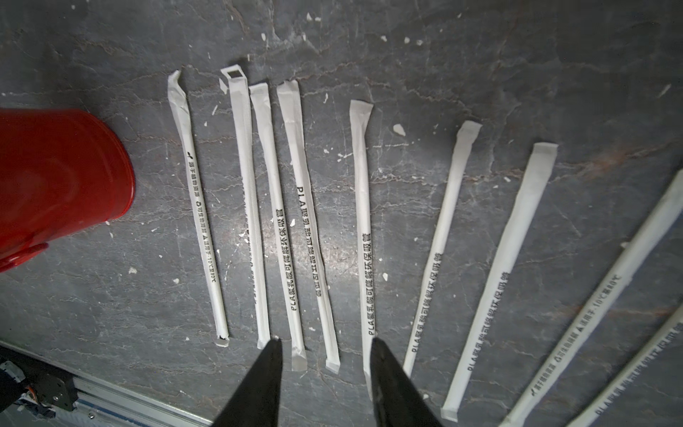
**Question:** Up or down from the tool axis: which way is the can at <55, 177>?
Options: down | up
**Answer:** up

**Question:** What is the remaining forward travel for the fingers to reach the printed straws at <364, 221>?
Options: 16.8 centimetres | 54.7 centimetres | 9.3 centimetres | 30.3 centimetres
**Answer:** 9.3 centimetres

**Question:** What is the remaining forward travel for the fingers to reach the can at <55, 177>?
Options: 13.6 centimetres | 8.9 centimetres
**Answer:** 8.9 centimetres

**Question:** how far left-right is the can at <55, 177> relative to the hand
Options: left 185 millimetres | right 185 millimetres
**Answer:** left 185 millimetres

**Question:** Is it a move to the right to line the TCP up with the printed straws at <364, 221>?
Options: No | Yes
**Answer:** Yes

